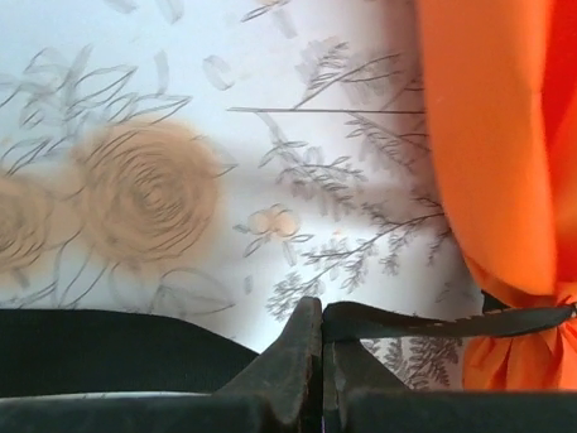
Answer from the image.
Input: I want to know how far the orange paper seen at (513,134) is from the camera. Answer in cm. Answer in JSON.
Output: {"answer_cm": 14.0}
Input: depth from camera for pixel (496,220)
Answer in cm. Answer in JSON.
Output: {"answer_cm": 15.6}
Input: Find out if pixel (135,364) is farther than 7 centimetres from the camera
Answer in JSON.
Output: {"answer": true}
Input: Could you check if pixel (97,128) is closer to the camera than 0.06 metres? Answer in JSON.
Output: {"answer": false}
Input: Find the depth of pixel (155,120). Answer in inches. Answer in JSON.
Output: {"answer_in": 5.9}
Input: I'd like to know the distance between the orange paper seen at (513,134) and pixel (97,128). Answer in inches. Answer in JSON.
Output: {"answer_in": 4.6}
